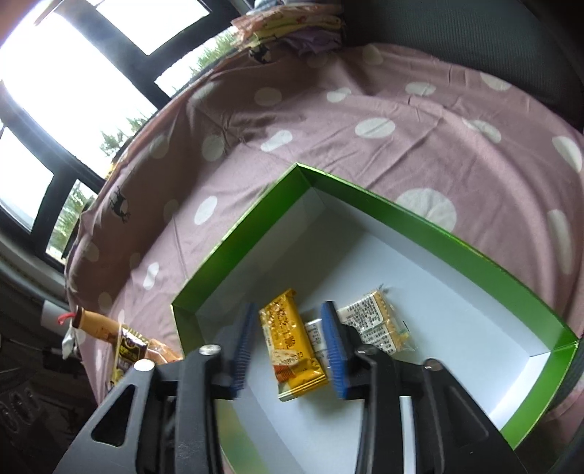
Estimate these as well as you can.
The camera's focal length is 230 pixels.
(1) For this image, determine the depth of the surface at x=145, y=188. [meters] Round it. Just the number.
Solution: 0.52
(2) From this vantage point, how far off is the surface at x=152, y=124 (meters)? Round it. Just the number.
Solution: 0.50
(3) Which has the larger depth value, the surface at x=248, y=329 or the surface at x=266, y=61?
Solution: surface at x=266, y=61
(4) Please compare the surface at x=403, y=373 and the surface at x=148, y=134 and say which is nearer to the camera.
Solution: surface at x=403, y=373
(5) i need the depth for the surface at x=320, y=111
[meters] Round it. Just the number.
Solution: 0.42
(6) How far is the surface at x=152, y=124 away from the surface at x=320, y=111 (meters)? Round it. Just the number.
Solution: 0.48
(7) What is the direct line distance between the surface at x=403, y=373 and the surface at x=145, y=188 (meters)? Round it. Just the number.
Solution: 0.67
